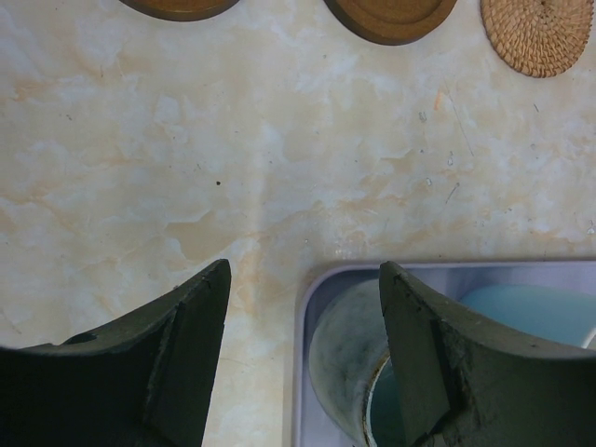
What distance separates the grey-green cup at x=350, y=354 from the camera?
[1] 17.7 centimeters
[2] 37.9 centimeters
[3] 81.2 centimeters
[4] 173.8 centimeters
[1] 17.7 centimeters
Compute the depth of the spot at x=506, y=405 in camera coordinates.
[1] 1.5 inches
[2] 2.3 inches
[2] 2.3 inches
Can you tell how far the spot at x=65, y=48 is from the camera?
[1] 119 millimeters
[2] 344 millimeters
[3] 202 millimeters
[3] 202 millimeters
